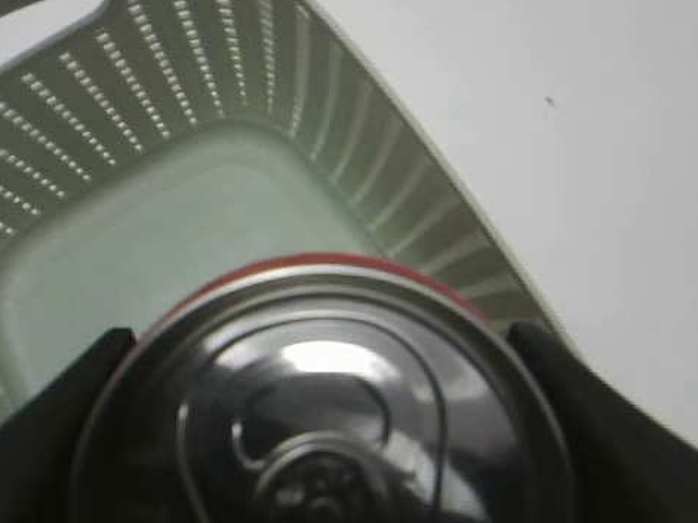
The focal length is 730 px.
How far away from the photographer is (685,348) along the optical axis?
24.4cm

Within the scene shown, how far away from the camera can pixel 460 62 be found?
0.828ft

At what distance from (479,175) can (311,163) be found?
58mm

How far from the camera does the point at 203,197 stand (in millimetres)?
245

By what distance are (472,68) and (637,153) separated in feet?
0.21

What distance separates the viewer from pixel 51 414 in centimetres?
9.0

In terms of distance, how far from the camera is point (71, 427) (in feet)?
0.29

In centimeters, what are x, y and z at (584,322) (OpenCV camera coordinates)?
(7.8, 2.0, 24.5)

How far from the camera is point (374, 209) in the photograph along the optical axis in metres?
0.23

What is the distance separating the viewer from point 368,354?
0.09 meters

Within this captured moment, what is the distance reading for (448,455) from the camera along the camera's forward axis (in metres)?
0.09

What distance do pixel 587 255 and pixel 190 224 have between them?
0.13 m

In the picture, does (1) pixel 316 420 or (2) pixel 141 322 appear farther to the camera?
(2) pixel 141 322

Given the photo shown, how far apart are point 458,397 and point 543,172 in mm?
173

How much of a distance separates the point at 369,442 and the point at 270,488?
1.3cm

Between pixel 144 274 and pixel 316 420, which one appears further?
pixel 144 274

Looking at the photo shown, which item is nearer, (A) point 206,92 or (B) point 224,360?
(B) point 224,360

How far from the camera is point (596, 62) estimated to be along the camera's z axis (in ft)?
0.83

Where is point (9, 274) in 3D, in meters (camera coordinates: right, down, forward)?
(-0.114, 0.004, 0.244)

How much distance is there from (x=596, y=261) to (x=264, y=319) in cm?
18.1

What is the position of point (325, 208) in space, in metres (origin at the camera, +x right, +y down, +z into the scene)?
(-0.008, -0.018, 0.241)
